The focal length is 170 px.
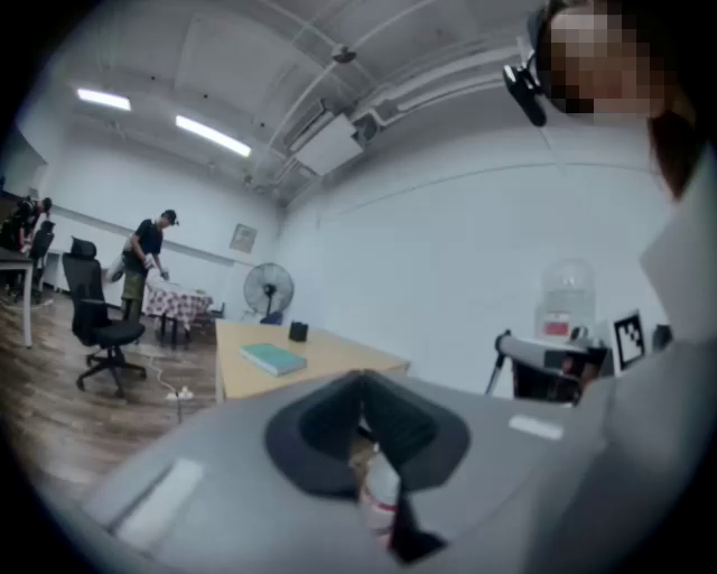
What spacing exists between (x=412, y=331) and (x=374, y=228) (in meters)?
1.00

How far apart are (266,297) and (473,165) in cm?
292.2

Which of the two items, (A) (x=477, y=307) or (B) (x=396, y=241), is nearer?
(A) (x=477, y=307)

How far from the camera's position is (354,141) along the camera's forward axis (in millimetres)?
1574

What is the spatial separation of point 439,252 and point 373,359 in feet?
2.71

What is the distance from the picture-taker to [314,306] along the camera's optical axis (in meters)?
1.91

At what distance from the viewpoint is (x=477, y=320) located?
85.5 cm

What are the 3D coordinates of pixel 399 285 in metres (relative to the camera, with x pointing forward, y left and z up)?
(1.252, -0.298, 0.012)

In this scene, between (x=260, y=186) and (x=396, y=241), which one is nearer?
(x=396, y=241)

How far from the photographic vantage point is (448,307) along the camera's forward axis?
0.98 m

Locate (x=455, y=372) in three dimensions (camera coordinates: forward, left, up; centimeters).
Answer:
(86.4, -56.7, -51.1)

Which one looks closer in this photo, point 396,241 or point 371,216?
point 396,241

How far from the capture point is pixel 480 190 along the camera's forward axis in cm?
95.7

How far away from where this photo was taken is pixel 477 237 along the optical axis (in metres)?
0.93

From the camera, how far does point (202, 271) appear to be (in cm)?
251.7

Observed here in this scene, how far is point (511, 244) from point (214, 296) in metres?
4.22

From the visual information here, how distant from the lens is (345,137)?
152.4 centimetres
